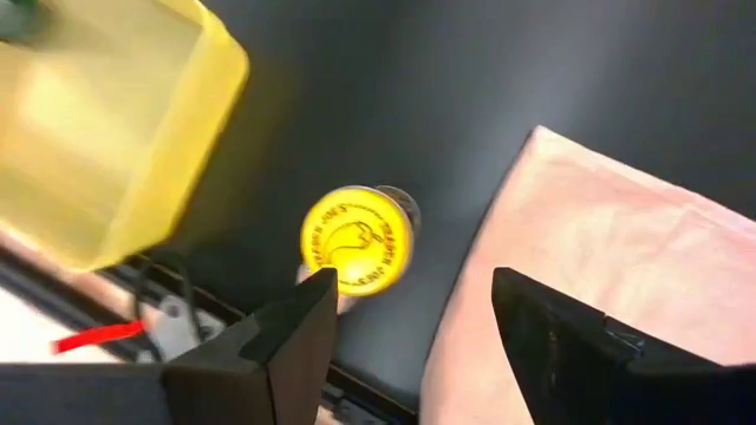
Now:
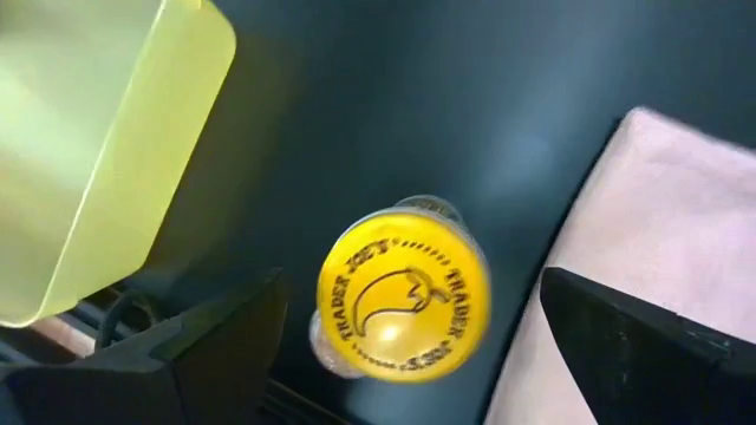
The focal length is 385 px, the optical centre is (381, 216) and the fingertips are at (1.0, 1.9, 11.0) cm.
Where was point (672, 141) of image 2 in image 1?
[563, 151]
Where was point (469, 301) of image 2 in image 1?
[395, 242]
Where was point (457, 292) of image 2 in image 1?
[387, 236]
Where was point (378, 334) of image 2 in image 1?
[339, 262]
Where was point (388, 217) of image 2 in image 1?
[349, 190]
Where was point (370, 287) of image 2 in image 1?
[335, 232]
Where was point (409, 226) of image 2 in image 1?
[361, 195]
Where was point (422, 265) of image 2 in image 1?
[366, 220]
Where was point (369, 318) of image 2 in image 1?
[333, 251]
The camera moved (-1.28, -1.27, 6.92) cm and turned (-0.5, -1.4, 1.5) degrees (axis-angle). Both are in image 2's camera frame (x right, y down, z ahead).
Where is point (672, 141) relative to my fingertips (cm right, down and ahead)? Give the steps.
Same point in image 1: (563, 151)
Lens distortion: small
With the camera's turn undone = (563, 151) rotated by (0.5, 1.4, -1.5) degrees = (573, 142)
Disparity in x = 573 − 672 = -99 px
Pixels from centre = 573 − 381 = 192 px
Depth = (focal length × move right − pixels from centre × move ahead) ÷ disparity = (385 × (-1.28) − 192 × 6.92) ÷ (-99) = (-492.8 − 1328.64) ÷ (-99) = -1821.44 ÷ (-99) = 18.4 cm
Right of the camera ≈ 14.1 cm
Down from the camera ≈ -3.6 cm
Offset = (right, down, depth) − fingertips = (14.1, -3.6, 18.4) − (1.0, 1.9, 11.0) = (13.1, -5.5, 7.4) cm
If I closed now, would that point be between the fingertips? no
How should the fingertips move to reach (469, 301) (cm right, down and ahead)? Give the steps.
Same point in image 1: (395, 242)
Lens distortion: small
With the camera's turn undone = (395, 242) rotated by (0.5, 1.4, -1.5) degrees = (405, 238)
Disparity in x = 405 − 469 = -64 px
Pixels from centre = 405 − 381 = 24 px
Depth = (focal length × move right − pixels from centre × move ahead) ÷ disparity = (385 × (-1.28) − 24 × 6.92) ÷ (-64) = (-492.8 − 166.08) ÷ (-64) = -658.88 ÷ (-64) = 10.3 cm
Right of the camera = (x − centre x) × depth ÷ focal length = (469 − 381) × 10.3 ÷ 385 = 2.4 cm
Down from the camera = (y − centre y) × depth ÷ focal length = (301 − 216) × 10.3 ÷ 385 = 2.3 cm
Offset = (right, down, depth) − fingertips = (2.4, 2.3, 10.3) − (1.0, 1.9, 11.0) = (1.4, 0.4, -0.7) cm
If I closed now, would that point be between the fingertips? yes
